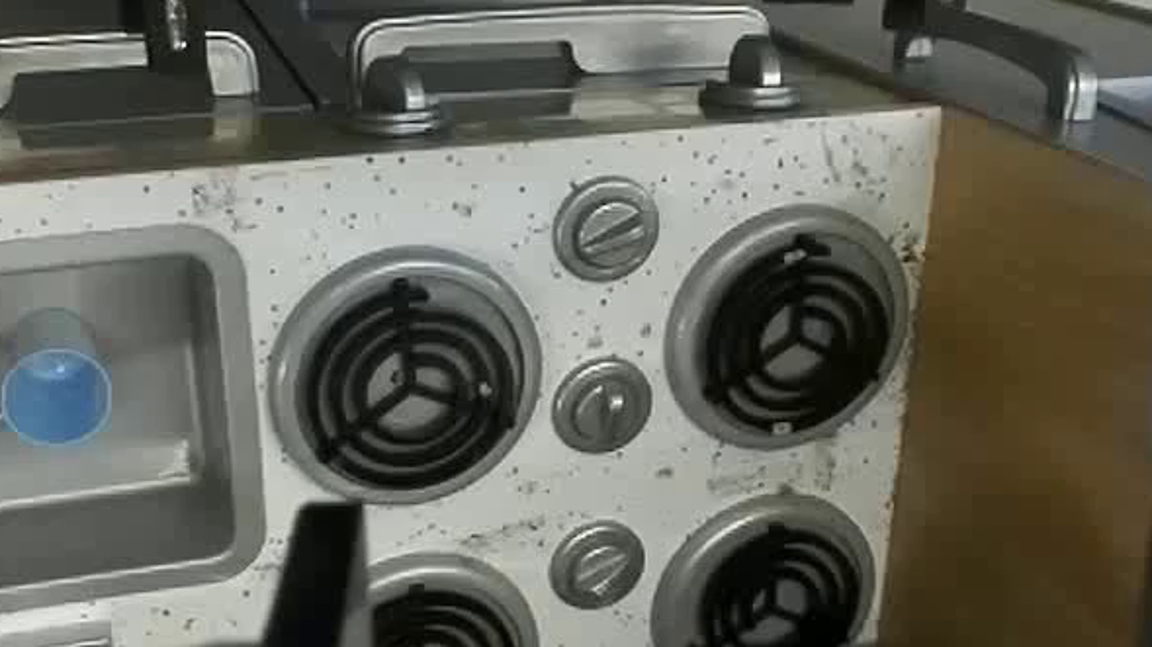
How wide is the blue cup at pixel (53, 391), so I know how far to open the claw? Answer: ~4.5 centimeters
For this image, determine the depth of the blue cup at pixel (53, 391). Answer: ~63.9 centimeters
